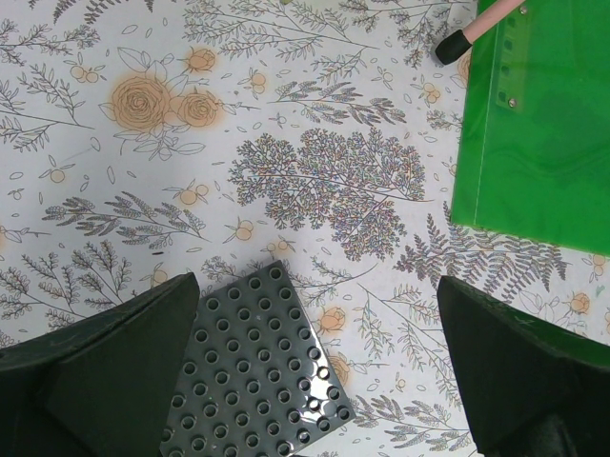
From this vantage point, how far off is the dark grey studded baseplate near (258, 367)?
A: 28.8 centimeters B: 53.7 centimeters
A
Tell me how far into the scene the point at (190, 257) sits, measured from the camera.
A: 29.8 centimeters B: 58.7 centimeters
A
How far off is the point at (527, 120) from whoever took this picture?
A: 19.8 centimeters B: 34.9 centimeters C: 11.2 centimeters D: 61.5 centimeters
B
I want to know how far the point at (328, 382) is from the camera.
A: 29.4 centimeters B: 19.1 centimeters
A
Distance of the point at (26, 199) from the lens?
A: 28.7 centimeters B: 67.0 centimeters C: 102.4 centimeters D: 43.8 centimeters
A
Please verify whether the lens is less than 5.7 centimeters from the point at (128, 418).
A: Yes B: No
B
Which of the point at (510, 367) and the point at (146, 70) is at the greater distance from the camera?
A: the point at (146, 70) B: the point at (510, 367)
A
